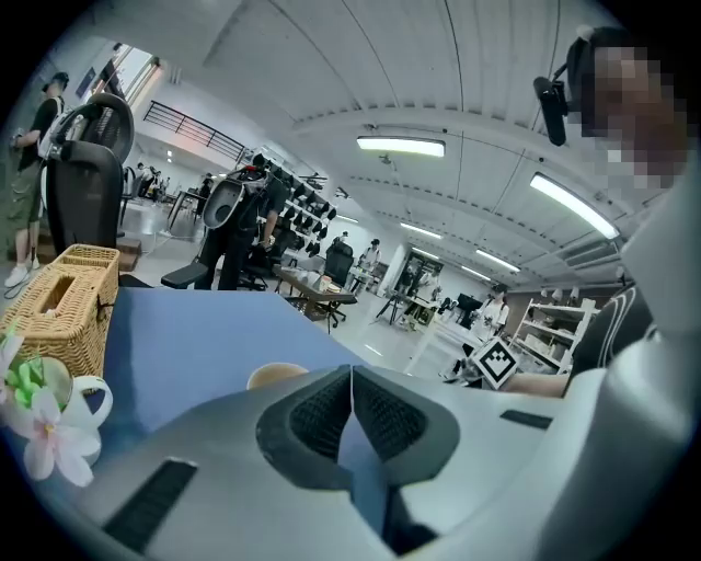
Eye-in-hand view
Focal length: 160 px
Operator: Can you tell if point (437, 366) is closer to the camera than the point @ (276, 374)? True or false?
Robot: False
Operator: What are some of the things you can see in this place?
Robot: There is a blue table with a wicker box, a white mug and flowers, along with office chairs, shelves, ceiling lights and several people.
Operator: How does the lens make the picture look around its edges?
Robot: Curved, with dark corners
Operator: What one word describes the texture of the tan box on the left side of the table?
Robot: Woven
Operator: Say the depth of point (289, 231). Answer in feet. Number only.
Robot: 7.1
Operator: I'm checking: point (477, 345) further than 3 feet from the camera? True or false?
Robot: True
